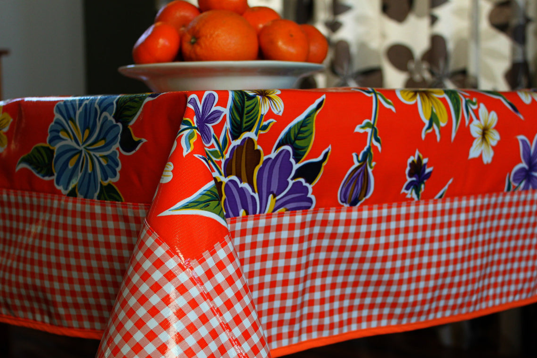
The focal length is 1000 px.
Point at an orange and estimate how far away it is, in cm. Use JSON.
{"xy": [219, 37], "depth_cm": 103.8}
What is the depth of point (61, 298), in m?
0.963
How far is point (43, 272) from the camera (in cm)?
97.0
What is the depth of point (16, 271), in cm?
99.6
